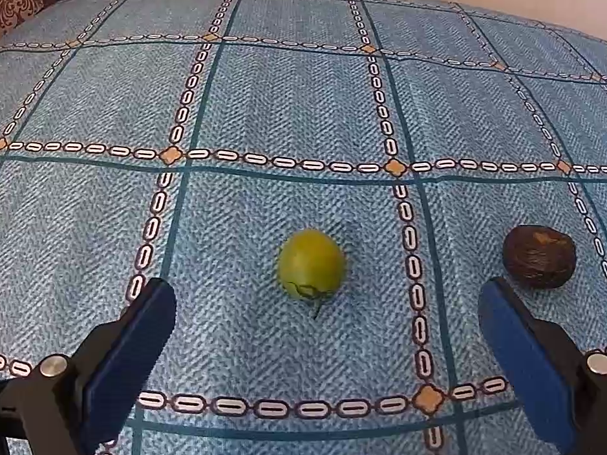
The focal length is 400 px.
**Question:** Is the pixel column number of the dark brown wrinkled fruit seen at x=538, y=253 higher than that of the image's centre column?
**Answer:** yes

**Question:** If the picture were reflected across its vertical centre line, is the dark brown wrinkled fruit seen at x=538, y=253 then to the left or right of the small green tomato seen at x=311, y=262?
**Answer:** left

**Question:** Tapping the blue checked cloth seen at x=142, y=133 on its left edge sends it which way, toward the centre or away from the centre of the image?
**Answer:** toward the centre

